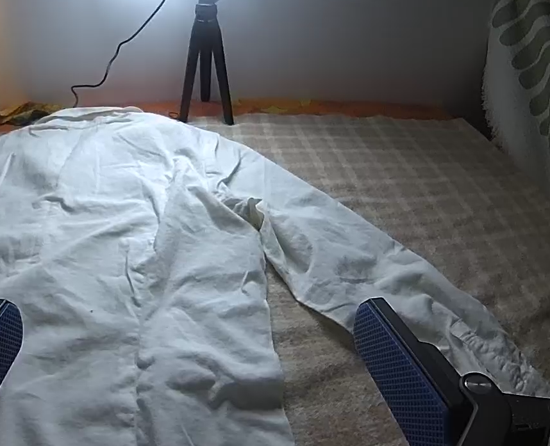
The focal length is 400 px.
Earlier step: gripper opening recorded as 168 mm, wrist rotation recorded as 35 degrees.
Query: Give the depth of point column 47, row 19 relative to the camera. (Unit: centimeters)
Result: About 48.0 cm.
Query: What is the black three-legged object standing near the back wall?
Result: It is a small tripod.
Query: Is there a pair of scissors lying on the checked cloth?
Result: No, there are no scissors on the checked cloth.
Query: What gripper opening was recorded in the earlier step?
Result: 168 mm
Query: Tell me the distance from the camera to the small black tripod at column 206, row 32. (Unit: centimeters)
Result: The small black tripod at column 206, row 32 sits about 50.9 cm away.
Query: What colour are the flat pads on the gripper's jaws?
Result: The pads on the gripper's jaws are blue.
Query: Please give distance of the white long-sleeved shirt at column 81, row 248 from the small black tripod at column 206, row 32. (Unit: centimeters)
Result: That's roughly 35.6 cm.
